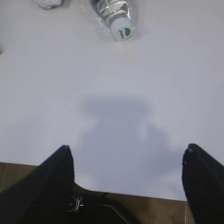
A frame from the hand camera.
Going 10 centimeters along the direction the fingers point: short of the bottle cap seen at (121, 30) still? Yep
